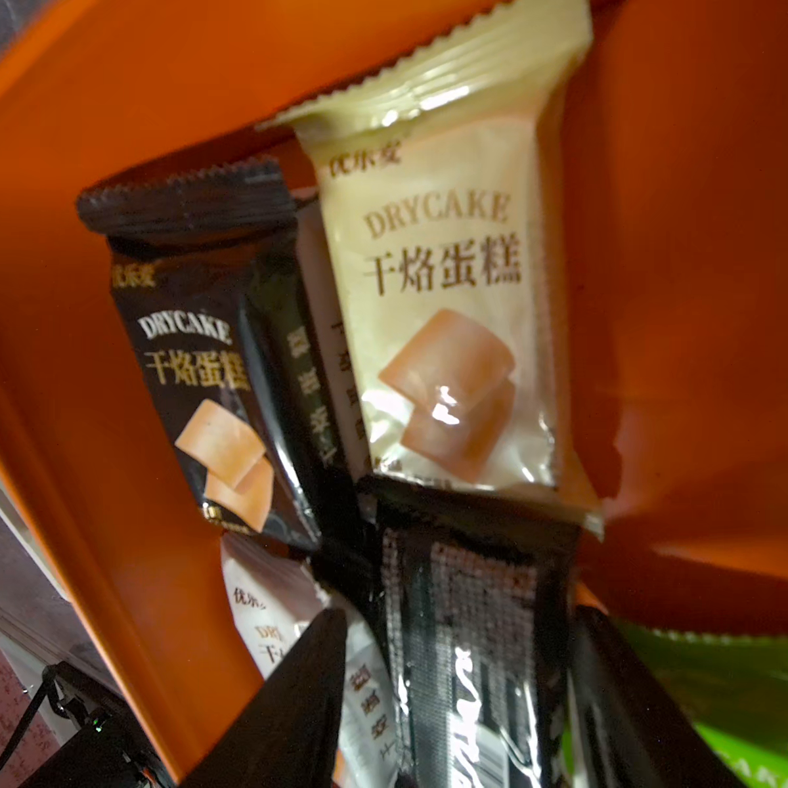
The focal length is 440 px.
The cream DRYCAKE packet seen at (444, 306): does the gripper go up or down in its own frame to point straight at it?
Up

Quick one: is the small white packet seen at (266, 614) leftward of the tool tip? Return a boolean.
True

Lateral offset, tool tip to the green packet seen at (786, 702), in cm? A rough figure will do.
Right by 6cm

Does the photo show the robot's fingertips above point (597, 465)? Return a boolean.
False

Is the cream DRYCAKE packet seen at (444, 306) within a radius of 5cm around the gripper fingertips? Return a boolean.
False

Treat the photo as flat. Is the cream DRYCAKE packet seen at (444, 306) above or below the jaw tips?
Above

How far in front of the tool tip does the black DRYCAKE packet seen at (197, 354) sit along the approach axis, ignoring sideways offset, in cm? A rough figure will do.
2cm

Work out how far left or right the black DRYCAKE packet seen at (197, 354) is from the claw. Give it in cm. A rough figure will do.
Left by 5cm

